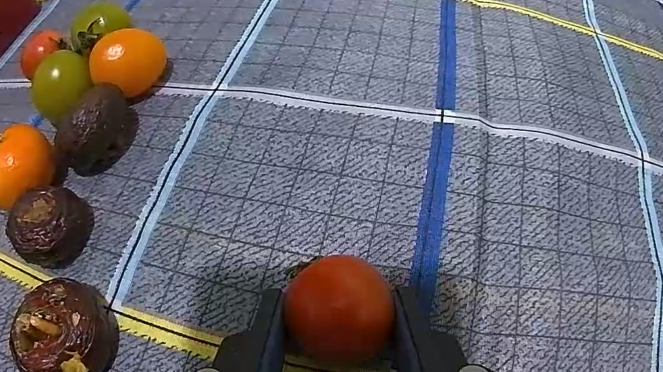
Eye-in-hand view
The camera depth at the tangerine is 13 centimetres.
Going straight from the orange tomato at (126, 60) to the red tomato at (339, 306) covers 14 centimetres.
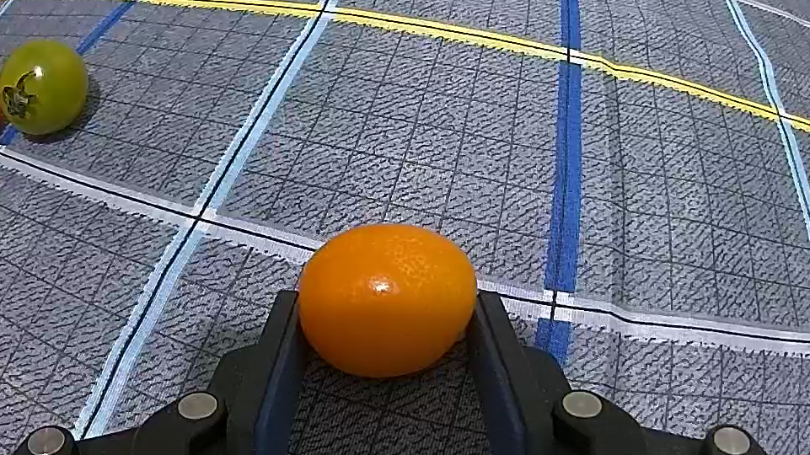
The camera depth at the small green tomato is 15 centimetres.
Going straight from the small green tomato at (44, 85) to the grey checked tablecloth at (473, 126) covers 15 centimetres.
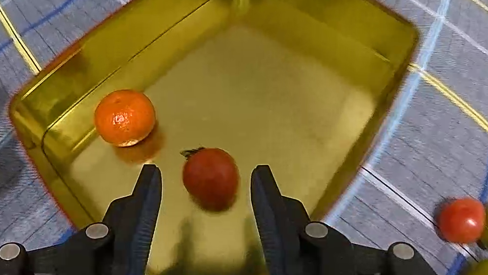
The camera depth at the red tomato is 15 centimetres.
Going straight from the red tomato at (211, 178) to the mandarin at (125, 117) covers 6 centimetres.
